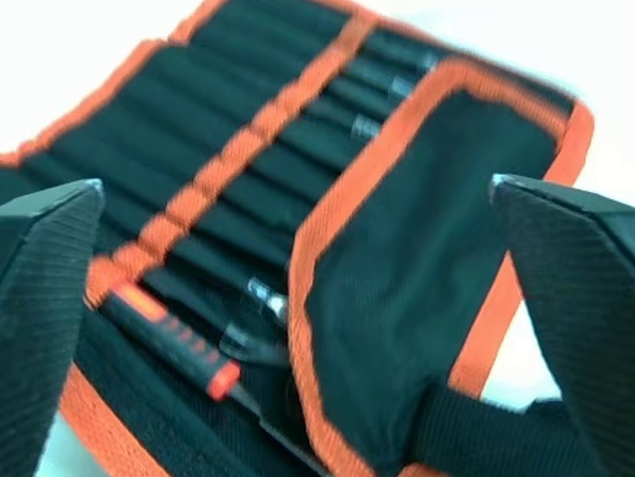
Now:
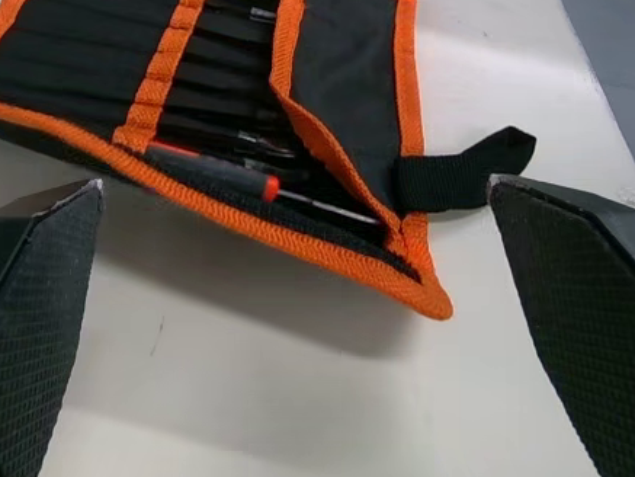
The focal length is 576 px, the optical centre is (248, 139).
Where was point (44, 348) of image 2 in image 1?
on the gripper
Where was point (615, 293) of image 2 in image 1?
on the gripper
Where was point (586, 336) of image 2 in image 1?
on the gripper
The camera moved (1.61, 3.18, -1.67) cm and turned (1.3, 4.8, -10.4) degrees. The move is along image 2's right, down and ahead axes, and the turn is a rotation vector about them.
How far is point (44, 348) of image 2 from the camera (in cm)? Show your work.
Same point in image 1: it moves with the camera, so can't triangulate
Depth by eye ≈ 7.4 cm
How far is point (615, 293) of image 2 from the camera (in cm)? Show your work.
Same point in image 1: it moves with the camera, so can't triangulate
Depth by eye ≈ 6.7 cm
